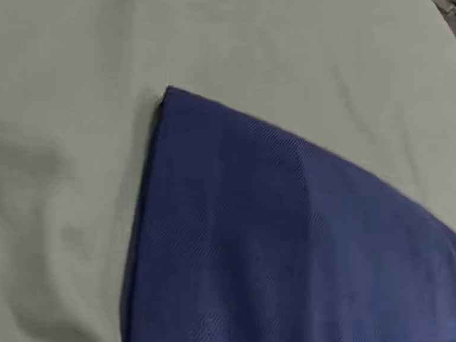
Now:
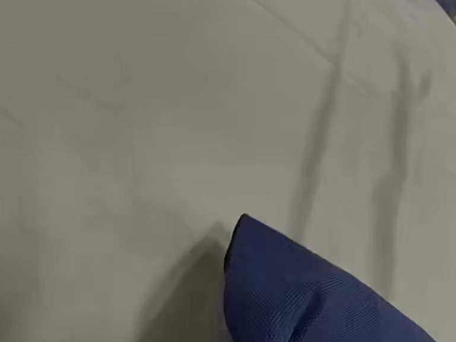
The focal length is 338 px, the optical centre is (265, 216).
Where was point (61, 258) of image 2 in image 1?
out of view
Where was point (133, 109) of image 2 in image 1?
out of view
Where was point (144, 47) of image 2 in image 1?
out of view
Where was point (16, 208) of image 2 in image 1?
out of view
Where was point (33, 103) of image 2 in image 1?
out of view
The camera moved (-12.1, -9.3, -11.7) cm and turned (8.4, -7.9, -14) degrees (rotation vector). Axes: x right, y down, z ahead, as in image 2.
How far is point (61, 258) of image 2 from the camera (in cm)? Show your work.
Match in image 1: out of view, so can't triangulate
Depth ~ 13.1 cm
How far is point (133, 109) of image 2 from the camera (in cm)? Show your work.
Match in image 1: out of view, so can't triangulate
Depth ~ 16.9 cm
